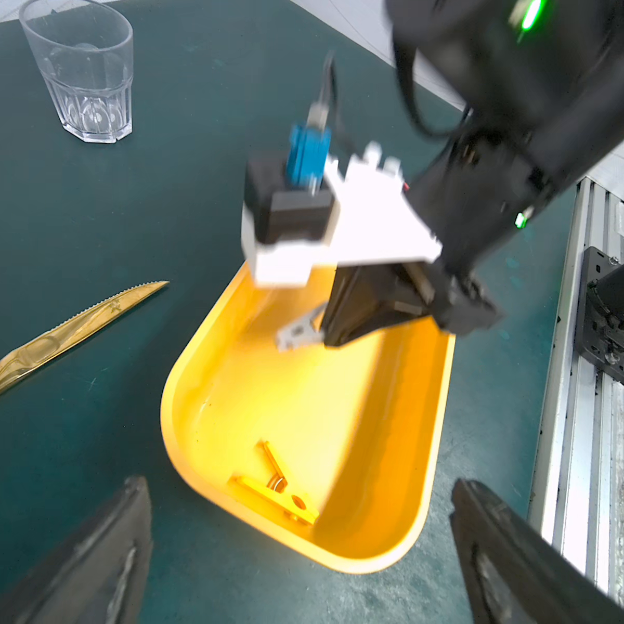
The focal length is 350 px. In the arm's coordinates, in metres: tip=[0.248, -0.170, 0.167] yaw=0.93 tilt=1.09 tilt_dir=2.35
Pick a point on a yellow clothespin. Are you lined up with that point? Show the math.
Yellow clothespin: at (282, 492)
Where the gripper would land if it went straight down: (260, 525)
Offset right in the image ≈ 0.023 m
Offset up in the image ≈ 0.022 m
Image right, in the arm's axes = (cos(yaw), sin(yaw)) = (cos(0.93), sin(0.93)) = (0.598, 0.802)
Image up, in the arm's axes = (-sin(yaw), cos(yaw)) = (-0.802, 0.598)
Move = offset right × image right + offset up × image up = 0.023 × (0.598, 0.802) + 0.022 × (-0.802, 0.598) = (-0.004, 0.032) m
Target = tip + move = (0.248, -0.170) + (-0.004, 0.032) = (0.244, -0.138) m
Length of the move = √((-0.004)² + 0.032²) = 0.032 m
Lined up (within 0.02 m)? 0.032 ≥ 0.02, so no
